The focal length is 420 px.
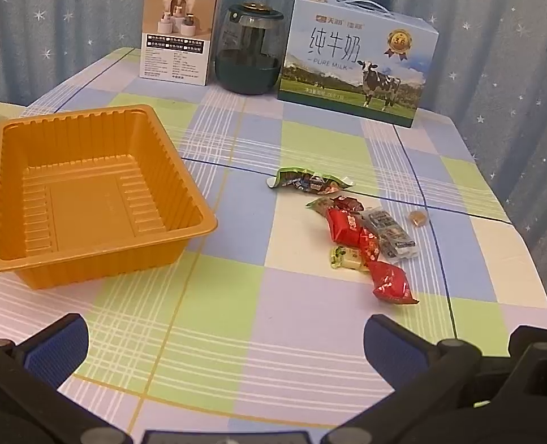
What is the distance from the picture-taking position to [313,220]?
1.726ft

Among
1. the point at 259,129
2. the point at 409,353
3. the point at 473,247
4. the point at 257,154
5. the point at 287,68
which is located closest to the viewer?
the point at 409,353

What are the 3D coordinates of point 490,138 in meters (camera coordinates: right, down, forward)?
(0.584, -0.217, 1.007)

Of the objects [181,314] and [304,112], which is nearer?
[181,314]

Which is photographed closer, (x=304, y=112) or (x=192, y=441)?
(x=192, y=441)

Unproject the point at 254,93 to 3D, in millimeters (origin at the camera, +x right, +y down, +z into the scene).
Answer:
(-34, -245, 780)

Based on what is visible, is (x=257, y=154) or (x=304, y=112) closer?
(x=257, y=154)

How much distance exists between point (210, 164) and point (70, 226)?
0.711ft

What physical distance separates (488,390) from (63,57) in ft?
3.913

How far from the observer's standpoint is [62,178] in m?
0.494

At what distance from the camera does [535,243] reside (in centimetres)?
122.8

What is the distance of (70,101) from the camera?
0.650 meters

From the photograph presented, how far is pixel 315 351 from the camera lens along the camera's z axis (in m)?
0.377

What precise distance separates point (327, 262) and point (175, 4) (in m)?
0.542

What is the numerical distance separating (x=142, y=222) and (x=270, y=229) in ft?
0.489

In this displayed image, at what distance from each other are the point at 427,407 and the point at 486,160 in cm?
113.7

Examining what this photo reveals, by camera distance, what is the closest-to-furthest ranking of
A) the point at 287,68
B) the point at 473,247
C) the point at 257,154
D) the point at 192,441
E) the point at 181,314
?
1. the point at 192,441
2. the point at 181,314
3. the point at 473,247
4. the point at 257,154
5. the point at 287,68

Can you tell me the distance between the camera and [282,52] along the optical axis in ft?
2.483

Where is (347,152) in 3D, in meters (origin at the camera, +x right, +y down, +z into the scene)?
(0.120, -0.113, 0.674)

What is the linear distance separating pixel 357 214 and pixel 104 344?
0.335 metres

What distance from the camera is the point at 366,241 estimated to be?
0.478m

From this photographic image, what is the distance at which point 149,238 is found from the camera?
36.0 centimetres

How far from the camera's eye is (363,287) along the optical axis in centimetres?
45.2
